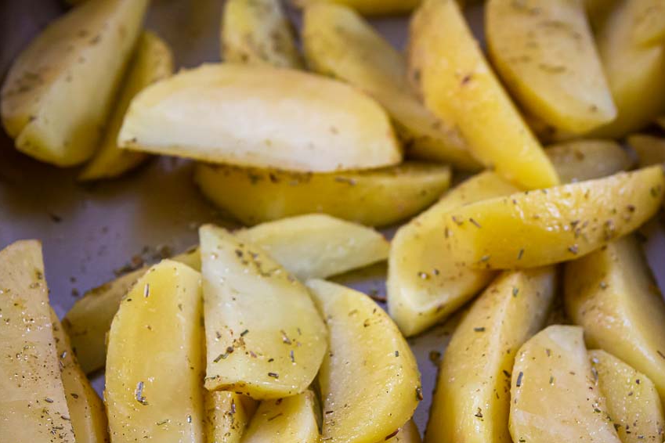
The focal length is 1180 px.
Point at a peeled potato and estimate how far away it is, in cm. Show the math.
Pixel: (262, 119)
Edge pixels: (129, 108), (394, 133)
Span in pixels = √((394 − 129)² + (133 − 108)²) = 266 px
Actual span ≈ 7.9 cm
Depth = focal length × actual span ÷ span in pixels = 1180 × 7.9 ÷ 266 = 35.0 cm
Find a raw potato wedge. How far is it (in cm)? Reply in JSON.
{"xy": [158, 410], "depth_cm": 28.9}
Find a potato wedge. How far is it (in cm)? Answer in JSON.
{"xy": [13, 406], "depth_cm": 27.7}
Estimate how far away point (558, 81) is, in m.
0.360
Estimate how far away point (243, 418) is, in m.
0.293
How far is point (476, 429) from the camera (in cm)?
28.9
